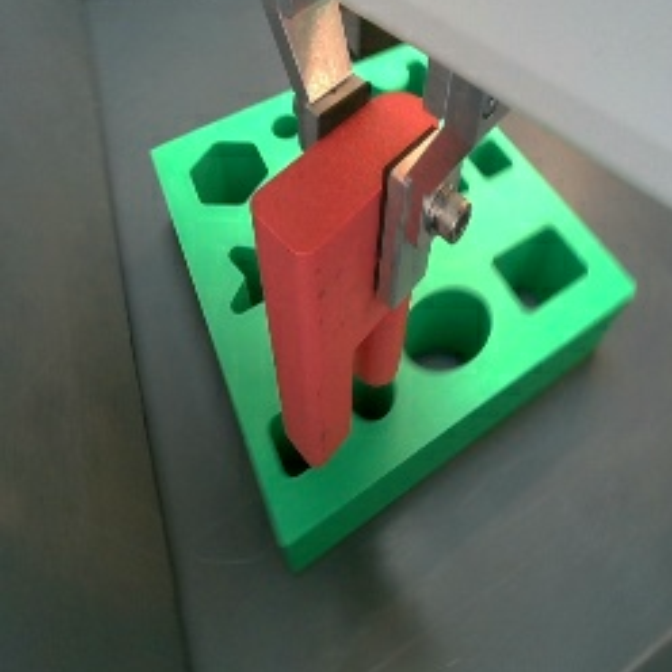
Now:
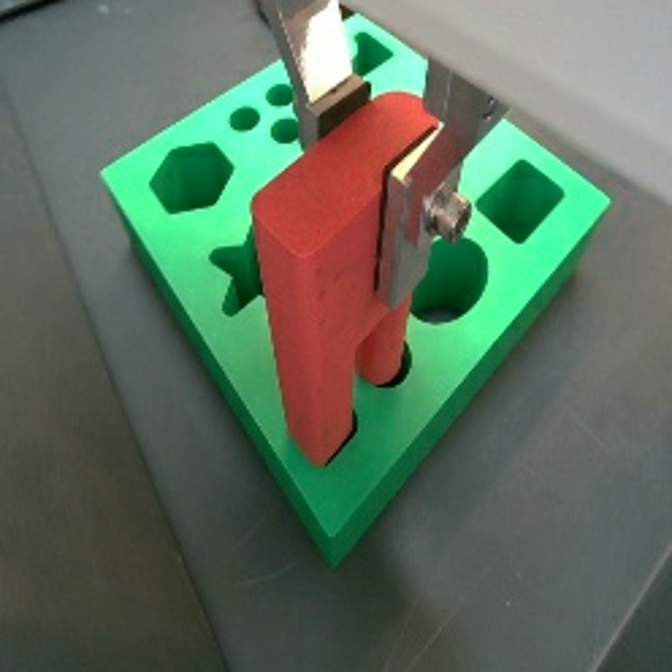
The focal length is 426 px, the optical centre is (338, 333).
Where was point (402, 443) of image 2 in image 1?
[369, 477]
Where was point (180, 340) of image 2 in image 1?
[198, 320]
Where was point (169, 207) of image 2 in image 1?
[204, 197]
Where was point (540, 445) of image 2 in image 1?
[519, 517]
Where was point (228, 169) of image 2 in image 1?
[263, 171]
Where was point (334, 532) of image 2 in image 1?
[290, 541]
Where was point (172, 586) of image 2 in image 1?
[147, 543]
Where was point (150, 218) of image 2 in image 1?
[185, 204]
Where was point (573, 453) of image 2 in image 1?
[551, 535]
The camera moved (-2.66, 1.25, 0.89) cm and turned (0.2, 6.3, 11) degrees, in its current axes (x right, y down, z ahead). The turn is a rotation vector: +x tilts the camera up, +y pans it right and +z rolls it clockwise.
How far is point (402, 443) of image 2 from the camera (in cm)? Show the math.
Same point in image 1: (369, 477)
Lens distortion: small, but non-square pixels can throw off triangulation
Depth ≈ 19.2 cm
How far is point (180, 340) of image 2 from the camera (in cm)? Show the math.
Same point in image 1: (198, 320)
Lens distortion: small
Without the rotation = (198, 320) rotated by (-0.2, -6.3, -11) degrees = (144, 354)
Parallax in x = 144 − 180 = -36 px
Pixels from centre = 144 − 338 = -194 px
Depth = (focal length × move right − pixels from centre × move ahead) ÷ parallax = (426 × (-2.66) − (-194) × 0.89) ÷ (-36) = (-1133.16 − (-172.66)) ÷ (-36) = -960.5 ÷ (-36) = 26.7 cm
